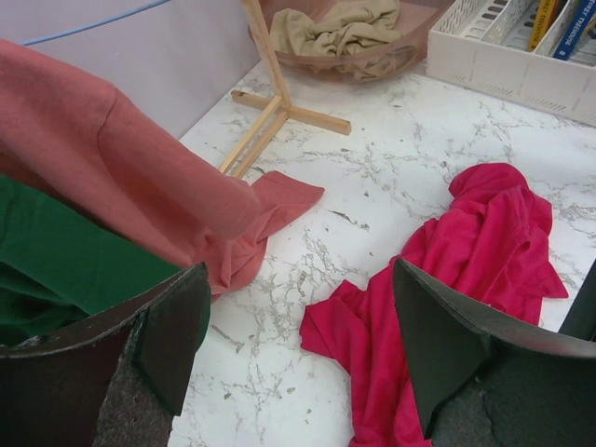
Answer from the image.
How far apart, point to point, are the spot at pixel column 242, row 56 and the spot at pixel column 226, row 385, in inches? 25.3 inches
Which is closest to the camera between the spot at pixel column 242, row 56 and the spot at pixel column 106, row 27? The spot at pixel column 106, row 27 is nearer.
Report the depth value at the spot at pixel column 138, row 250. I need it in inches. The depth is 11.9 inches.
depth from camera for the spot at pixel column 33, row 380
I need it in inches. Roughly 2.1 inches from the viewpoint.
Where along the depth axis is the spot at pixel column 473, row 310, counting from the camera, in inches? Approximately 3.6 inches.
